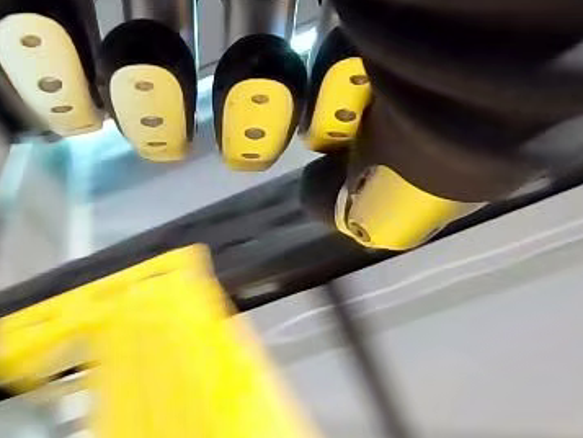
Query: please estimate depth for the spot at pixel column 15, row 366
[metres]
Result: 0.136
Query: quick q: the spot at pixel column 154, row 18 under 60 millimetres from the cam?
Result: no
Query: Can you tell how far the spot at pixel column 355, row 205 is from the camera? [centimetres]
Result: 10.8
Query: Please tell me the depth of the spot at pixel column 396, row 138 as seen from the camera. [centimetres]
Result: 8.2
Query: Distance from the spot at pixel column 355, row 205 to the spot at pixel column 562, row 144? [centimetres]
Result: 4.8
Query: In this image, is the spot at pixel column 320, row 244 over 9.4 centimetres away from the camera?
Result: yes
